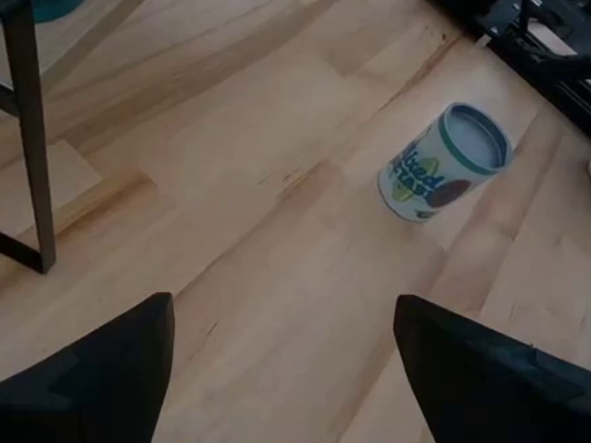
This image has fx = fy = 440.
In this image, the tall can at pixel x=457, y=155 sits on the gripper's right.
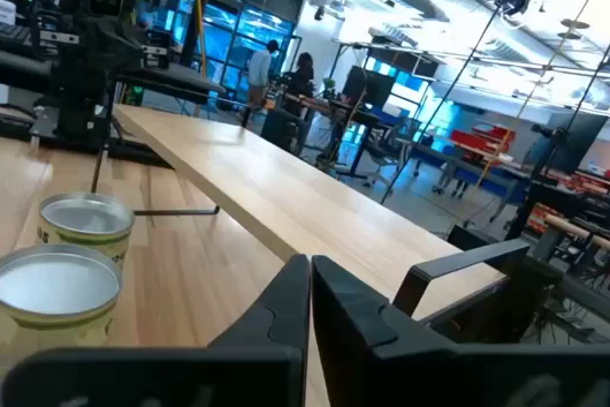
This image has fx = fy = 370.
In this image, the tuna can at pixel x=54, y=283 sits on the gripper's left.
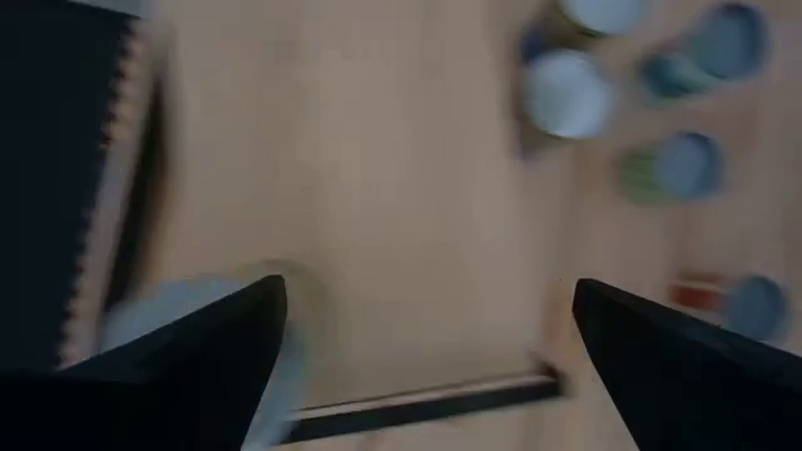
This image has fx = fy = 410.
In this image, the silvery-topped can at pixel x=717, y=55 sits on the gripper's right.
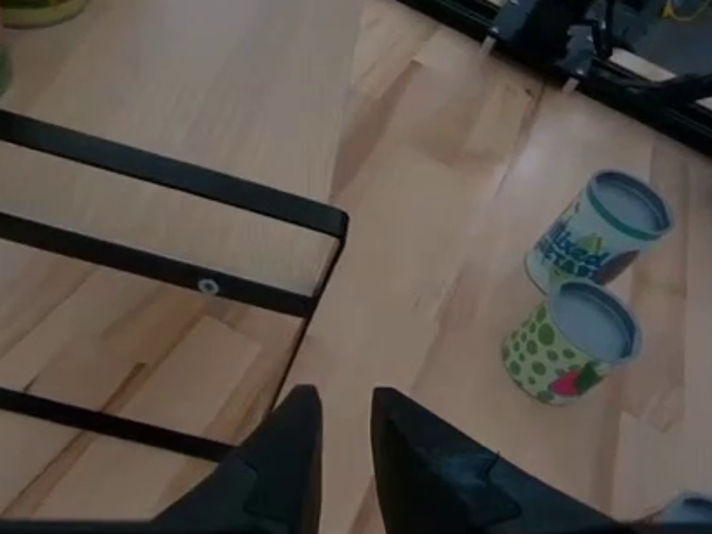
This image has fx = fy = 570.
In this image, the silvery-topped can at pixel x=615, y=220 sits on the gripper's right.
